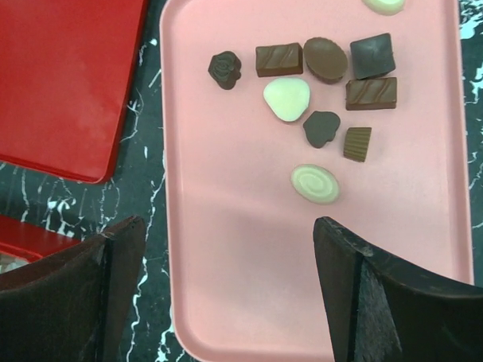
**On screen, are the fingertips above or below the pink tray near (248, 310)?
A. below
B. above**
B

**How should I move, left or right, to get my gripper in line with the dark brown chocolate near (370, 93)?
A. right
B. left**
A

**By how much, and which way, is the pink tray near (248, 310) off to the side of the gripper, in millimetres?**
right: 10 mm

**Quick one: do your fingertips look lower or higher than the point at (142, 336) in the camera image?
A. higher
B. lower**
A

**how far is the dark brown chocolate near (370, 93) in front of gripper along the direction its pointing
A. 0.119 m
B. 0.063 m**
A

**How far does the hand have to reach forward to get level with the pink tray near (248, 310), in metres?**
0.016 m

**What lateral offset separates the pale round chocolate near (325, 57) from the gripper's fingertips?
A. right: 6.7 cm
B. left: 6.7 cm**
A

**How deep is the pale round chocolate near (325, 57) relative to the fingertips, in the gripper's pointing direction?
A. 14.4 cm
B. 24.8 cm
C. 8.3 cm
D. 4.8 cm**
A

